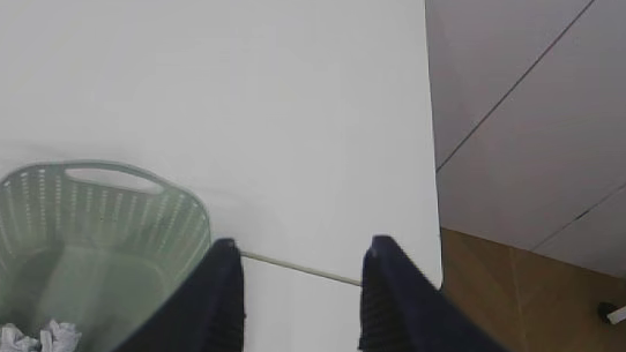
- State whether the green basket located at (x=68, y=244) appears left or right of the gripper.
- Left
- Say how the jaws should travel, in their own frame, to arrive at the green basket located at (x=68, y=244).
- Left 0.180 m, down 0.194 m, forward 0.282 m
